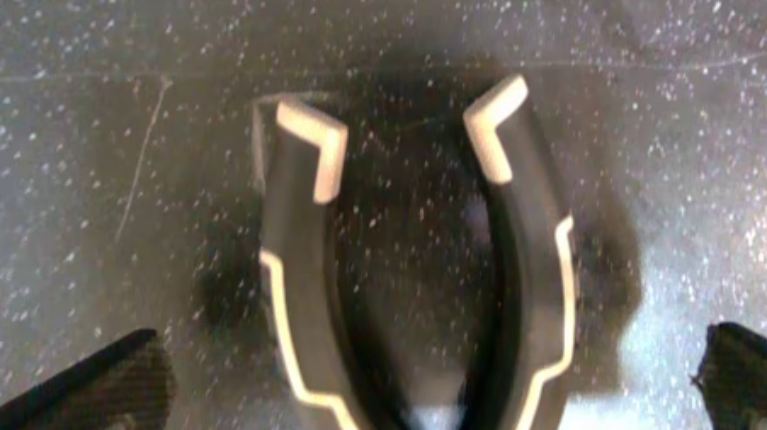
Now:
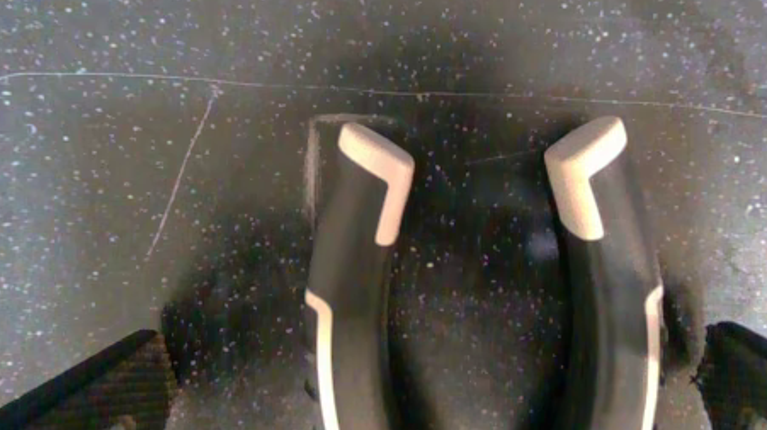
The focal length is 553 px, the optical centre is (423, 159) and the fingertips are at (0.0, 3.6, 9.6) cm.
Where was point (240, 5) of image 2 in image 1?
[181, 4]
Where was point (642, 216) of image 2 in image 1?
[548, 159]
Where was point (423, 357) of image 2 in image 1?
[374, 306]
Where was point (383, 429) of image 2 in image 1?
[338, 366]
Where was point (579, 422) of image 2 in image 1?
[511, 346]
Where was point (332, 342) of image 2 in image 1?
[285, 292]
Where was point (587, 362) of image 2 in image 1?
[514, 293]
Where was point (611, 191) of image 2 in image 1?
[516, 137]
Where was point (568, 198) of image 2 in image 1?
[481, 148]
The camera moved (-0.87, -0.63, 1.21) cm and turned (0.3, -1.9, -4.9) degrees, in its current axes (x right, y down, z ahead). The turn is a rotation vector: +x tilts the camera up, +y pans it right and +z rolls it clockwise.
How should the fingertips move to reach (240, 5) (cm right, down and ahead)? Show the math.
Same point in image 1: (181, 4)
Lens distortion: small, but there's too little parallax to triangulate reliably
Depth by eye ≈ 9.1 cm
Right of the camera = (x - centre x) · depth / focal length = (240 - 423) · 9.1 / 553 = -3.0 cm
Down from the camera = (y - centre y) · depth / focal length = (5 - 159) · 9.1 / 553 = -2.5 cm
Offset = (right, down, depth) - fingertips = (-3.0, -2.5, 9.1) - (0.0, 3.6, 9.6) = (-3.0, -6.1, -0.5) cm
Between the fingers? no
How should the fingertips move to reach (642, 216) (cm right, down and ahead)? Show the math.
Same point in image 1: (548, 159)
Lens distortion: small
Corrected for the turn = (548, 159) rotated by (-0.3, 1.9, 4.9) degrees = (567, 173)
Disparity in x = 567 - 642 = -75 px
Pixels from centre = 567 - 423 = 144 px
Depth = (focal length · move right - pixels from centre · move ahead) / disparity = (553 · (-0.87) - 144 · 1.21) / (-75) = (-481.11 - 174.24) / (-75) = -655.35 / (-75) = 8.7 cm
Right of the camera = (x - centre x) · depth / focal length = (642 - 423) · 8.7 / 553 = 3.4 cm
Down from the camera = (y - centre y) · depth / focal length = (216 - 159) · 8.7 / 553 = 0.9 cm
Offset = (right, down, depth) - fingertips = (3.4, 0.9, 8.7) - (0.0, 3.6, 9.6) = (3.4, -2.7, -0.9) cm
Between the fingers? no
